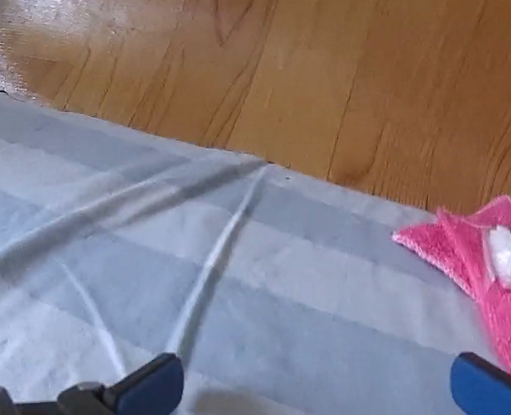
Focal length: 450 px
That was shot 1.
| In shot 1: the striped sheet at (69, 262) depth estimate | 21.6 centimetres |
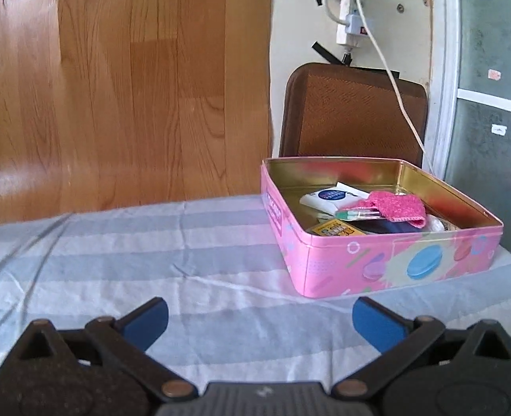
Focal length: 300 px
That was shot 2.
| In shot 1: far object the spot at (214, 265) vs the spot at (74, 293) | the spot at (214, 265) |
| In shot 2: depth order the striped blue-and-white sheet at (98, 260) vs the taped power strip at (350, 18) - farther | the taped power strip |
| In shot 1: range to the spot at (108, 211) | 26.1 centimetres |
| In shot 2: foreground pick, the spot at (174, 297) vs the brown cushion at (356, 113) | the spot at (174, 297) |
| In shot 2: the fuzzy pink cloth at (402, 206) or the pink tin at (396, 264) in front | the pink tin |
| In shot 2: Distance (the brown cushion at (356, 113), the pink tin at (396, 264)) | 40.5 centimetres |
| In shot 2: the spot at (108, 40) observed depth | 44.3 centimetres |
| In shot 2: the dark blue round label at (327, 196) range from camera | 51.1 centimetres |
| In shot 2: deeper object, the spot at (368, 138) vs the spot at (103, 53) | the spot at (368, 138) |
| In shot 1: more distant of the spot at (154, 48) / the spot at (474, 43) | the spot at (154, 48) |
